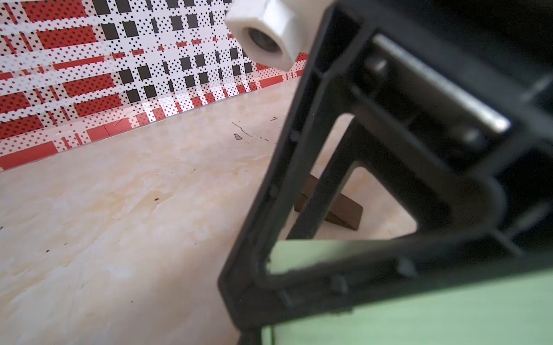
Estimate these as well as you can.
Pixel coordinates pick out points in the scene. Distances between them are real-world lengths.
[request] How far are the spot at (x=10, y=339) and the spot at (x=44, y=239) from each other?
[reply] 8.8 cm
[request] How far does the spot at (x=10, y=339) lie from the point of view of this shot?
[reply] 16.4 cm
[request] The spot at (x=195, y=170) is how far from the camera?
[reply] 29.9 cm
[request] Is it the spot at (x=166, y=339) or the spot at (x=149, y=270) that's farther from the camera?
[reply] The spot at (x=149, y=270)
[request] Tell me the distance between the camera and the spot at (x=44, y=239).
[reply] 22.8 cm
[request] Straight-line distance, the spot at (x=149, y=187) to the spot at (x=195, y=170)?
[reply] 5.3 cm
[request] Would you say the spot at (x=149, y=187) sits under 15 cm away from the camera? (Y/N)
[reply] N
